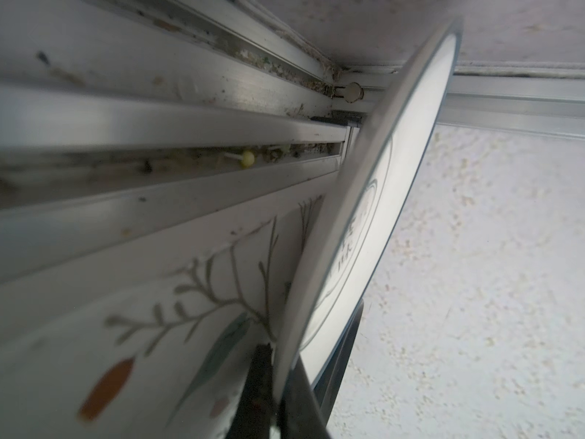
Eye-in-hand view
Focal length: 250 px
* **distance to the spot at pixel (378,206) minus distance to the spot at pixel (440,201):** -88 millimetres
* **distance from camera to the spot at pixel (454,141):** 217 millimetres
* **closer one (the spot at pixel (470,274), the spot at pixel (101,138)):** The spot at pixel (101,138)
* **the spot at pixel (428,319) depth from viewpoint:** 264 millimetres
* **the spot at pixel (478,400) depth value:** 260 millimetres
